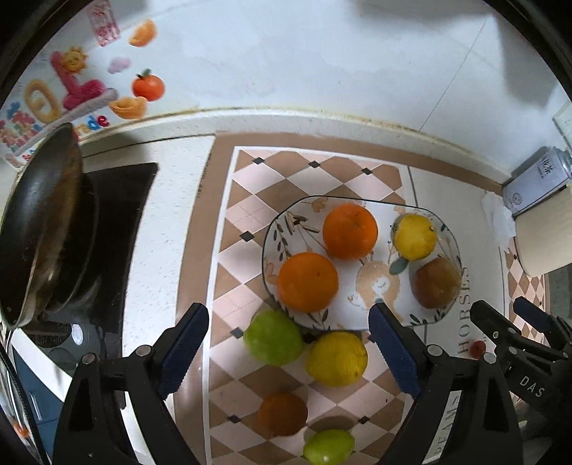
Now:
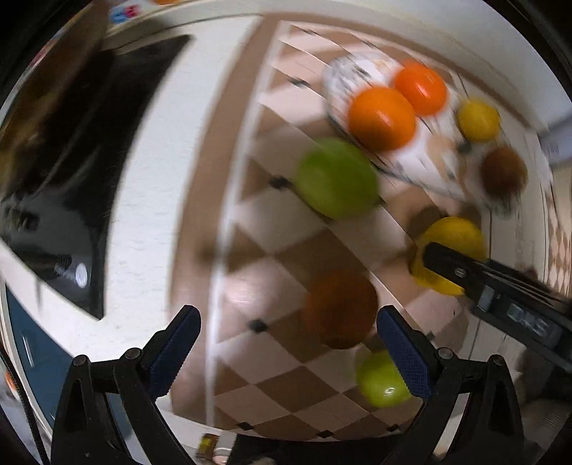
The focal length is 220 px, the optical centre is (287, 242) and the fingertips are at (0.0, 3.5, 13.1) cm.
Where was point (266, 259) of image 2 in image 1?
[234, 382]
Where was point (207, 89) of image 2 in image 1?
[173, 241]
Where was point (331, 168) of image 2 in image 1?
[265, 339]
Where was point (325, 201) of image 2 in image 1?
[264, 358]
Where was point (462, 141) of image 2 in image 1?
[397, 260]
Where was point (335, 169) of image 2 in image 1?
[267, 340]
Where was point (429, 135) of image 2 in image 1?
[362, 269]
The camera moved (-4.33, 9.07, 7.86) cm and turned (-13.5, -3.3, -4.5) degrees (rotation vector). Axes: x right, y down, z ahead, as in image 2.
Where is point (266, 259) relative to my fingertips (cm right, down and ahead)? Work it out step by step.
Match in image 1: (234, 382)
Lens distortion: too large to triangulate
Depth: about 17.1 cm
Right of the camera = (x - centre x) * depth / focal length = (266 - 287) * 17.1 / 220 = -1.6 cm
Down from the camera = (y - centre y) * depth / focal length = (259 - 242) * 17.1 / 220 = 1.3 cm
Offset = (right, down, depth) - fingertips = (-1.6, 1.3, 17.1) - (0.0, 3.5, 13.1) = (-1.6, -2.2, 4.0) cm
Between the fingers? no
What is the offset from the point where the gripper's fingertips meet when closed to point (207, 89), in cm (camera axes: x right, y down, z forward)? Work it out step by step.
Match in image 1: (173, 241)
Lens distortion: too large to triangulate
Depth: about 18.1 cm
Right of the camera: about -8.5 cm
Down from the camera: about -16.3 cm
Offset = (right, down, depth) - fingertips = (-8.5, -16.3, 18.1) - (0.0, 3.5, 13.1) = (-8.5, -19.8, 5.0) cm
Between the fingers? no
